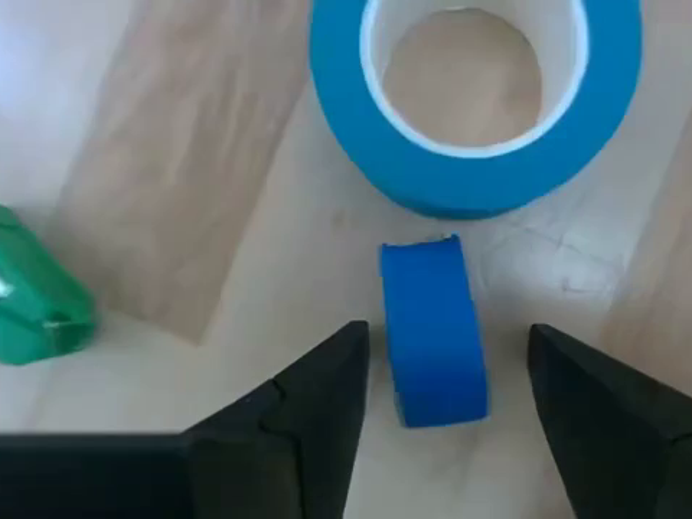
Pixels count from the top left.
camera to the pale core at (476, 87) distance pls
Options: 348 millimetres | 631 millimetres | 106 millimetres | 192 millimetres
106 millimetres
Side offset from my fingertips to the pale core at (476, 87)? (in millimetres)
Right 5 millimetres.
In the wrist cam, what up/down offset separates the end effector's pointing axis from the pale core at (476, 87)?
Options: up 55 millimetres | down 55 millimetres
up 55 millimetres
